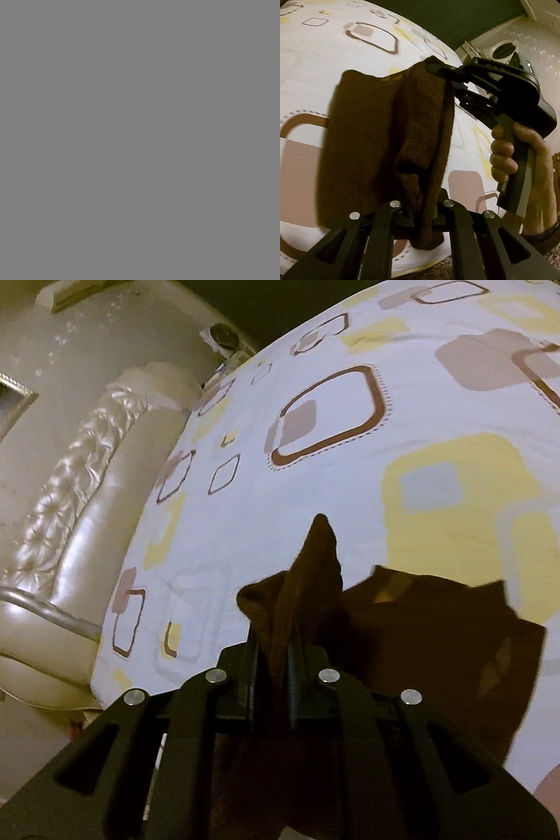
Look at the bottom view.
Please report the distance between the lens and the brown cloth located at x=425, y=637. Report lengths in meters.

0.162 m

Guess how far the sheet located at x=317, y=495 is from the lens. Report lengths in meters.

0.328 m

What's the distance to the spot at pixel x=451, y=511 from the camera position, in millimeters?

198 mm

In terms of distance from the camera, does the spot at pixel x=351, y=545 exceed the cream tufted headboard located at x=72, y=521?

no

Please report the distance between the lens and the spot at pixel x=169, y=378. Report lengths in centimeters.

118.6 cm

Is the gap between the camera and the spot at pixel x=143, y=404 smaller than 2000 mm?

yes

